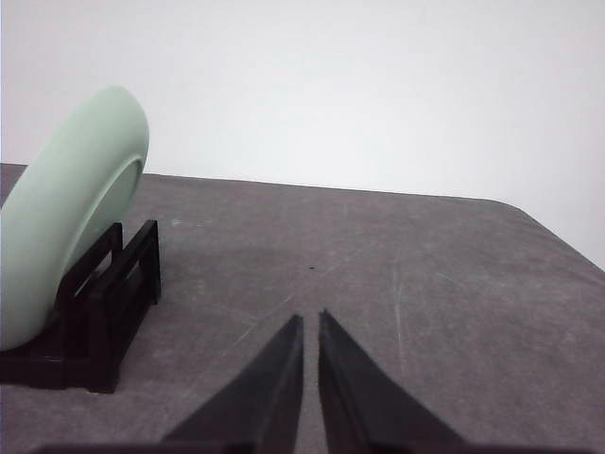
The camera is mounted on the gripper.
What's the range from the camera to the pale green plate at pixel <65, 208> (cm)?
Somewhere near 23.1 centimetres.
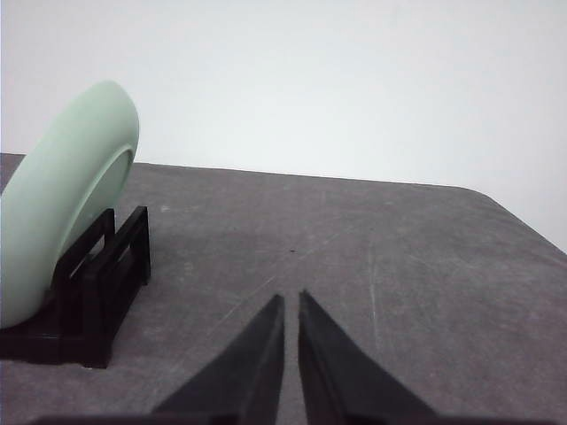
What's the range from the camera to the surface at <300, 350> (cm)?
Somewhere near 10.9 centimetres.
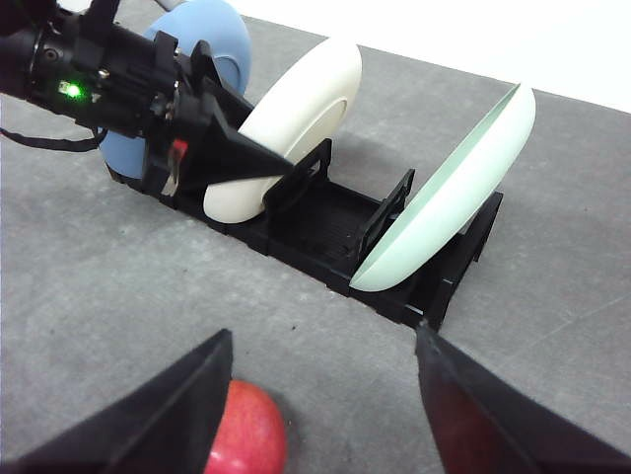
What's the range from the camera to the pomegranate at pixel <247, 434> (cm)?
Somewhere near 25.3 centimetres.
